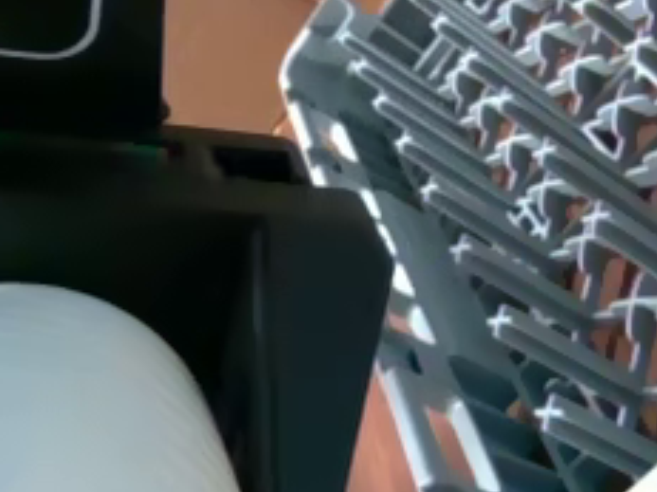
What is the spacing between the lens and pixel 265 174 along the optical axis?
0.153 metres

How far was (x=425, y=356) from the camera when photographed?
41.3 cm

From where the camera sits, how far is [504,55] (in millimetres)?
577

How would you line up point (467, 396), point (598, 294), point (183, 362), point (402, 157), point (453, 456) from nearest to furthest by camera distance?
point (183, 362) < point (453, 456) < point (467, 396) < point (598, 294) < point (402, 157)

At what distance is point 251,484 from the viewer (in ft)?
0.371

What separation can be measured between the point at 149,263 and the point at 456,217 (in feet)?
1.308

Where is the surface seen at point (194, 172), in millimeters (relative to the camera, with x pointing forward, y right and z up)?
(137, -20, 11)

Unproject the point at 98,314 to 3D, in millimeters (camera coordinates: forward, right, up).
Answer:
(121, -31, -9)

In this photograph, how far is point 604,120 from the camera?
0.485 metres

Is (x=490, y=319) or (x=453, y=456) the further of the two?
(x=490, y=319)

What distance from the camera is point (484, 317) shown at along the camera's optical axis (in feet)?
1.526

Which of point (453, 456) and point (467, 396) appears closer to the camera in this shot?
point (453, 456)

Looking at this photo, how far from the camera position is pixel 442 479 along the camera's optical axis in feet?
1.103

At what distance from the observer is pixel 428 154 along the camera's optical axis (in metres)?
0.554

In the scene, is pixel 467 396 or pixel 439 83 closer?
pixel 467 396

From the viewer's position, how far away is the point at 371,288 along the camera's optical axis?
132 mm

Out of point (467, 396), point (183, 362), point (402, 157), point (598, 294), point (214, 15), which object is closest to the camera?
point (183, 362)

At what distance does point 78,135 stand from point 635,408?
1.032ft

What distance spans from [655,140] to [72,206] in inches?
15.28

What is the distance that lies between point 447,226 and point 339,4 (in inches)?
7.61

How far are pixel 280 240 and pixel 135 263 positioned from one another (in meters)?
0.021

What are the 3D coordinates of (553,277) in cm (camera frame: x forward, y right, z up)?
(47.3, 11.3, -1.7)

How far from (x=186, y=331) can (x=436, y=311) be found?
0.320 m
